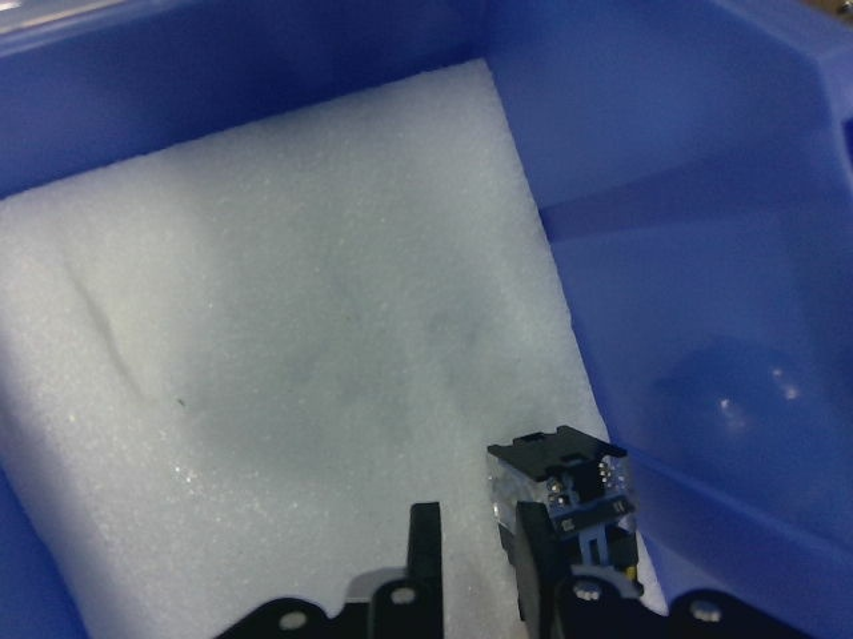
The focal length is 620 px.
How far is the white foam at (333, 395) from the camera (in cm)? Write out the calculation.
Real size ≈ 17.0 cm
Endpoints: (18, 490), (568, 325)
Size in pixels = √((568 − 18)² + (490 − 325)²) = 574 px
Depth = focal length × real size ÷ size in pixels = 620 × 17.0 ÷ 574 = 18.4 cm
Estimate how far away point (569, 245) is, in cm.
19.0
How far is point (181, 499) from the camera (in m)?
0.18
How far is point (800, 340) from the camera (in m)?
0.12
